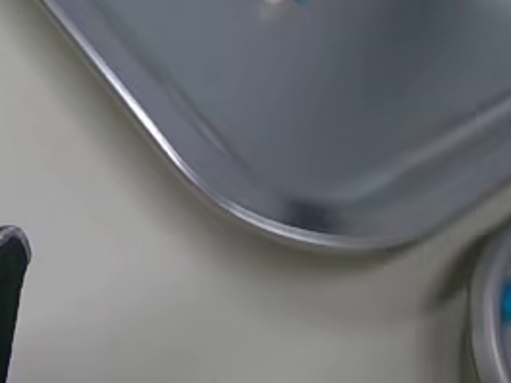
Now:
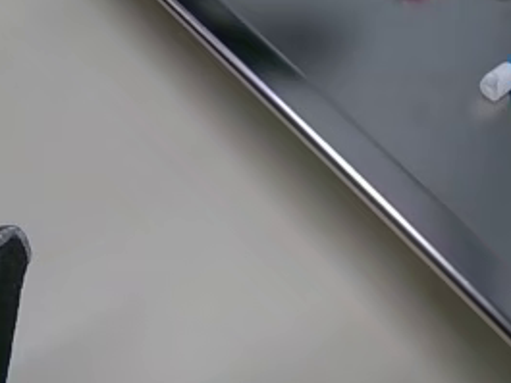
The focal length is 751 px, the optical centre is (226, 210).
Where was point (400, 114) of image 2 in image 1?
out of view
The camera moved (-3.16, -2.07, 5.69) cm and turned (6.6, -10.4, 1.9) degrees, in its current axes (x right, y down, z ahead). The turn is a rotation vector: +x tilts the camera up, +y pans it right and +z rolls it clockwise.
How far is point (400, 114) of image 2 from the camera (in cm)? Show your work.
Same point in image 1: out of view, so can't triangulate
Depth ≈ 19.1 cm
